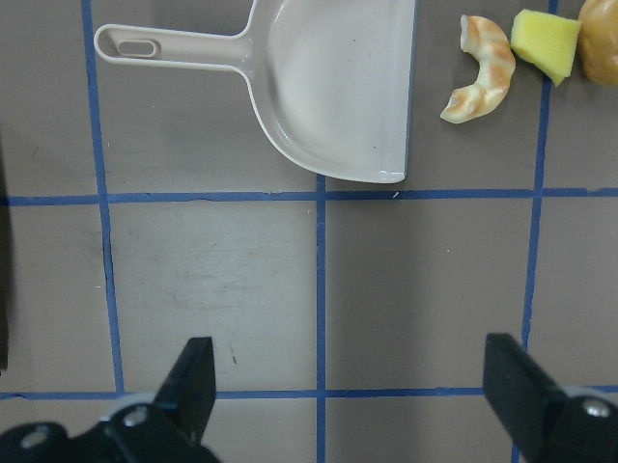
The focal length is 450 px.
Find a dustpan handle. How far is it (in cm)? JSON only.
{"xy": [133, 45], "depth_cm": 40.9}
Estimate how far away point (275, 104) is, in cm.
47.9
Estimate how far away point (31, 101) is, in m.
0.48
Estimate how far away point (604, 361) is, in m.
0.53
